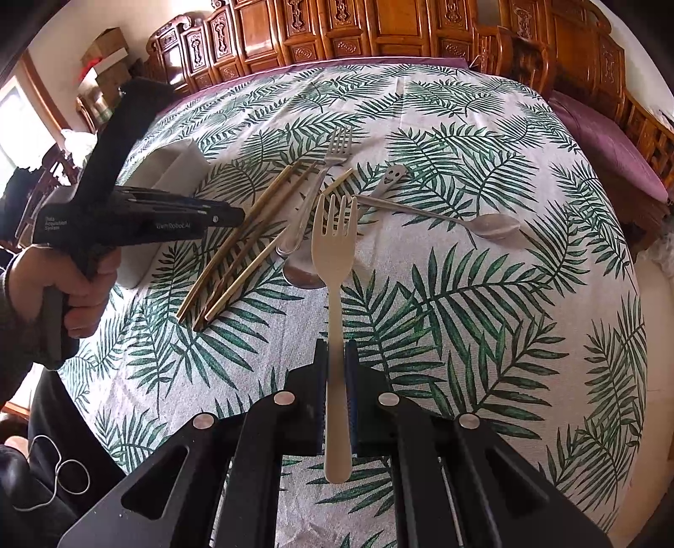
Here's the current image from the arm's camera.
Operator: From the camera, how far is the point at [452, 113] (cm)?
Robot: 27.7 cm
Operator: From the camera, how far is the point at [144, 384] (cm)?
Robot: 17.3 cm
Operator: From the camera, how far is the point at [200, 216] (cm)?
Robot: 14.5 cm
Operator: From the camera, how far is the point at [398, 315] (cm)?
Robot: 16.7 cm
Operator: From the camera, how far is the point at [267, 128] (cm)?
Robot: 32.8 cm
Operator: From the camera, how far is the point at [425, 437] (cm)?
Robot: 6.0 cm
